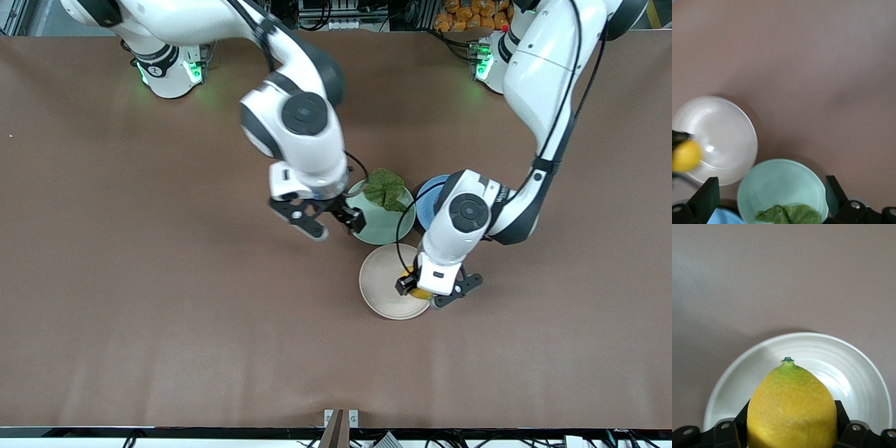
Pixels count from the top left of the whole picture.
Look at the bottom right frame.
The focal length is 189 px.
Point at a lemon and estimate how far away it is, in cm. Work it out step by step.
Position in the image: (791, 401)
Endpoints: (747, 408), (835, 408)
Span in pixels = 835 - 747 = 88 px
True span ≈ 5.7 cm
Distance from the camera = focal length × true span / span in pixels = 189 × 5.7 / 88 = 12.2 cm
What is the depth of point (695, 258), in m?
0.192
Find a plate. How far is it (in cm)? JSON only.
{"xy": [864, 374], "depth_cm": 21.4}
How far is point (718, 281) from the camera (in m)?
0.197
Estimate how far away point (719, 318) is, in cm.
19.9
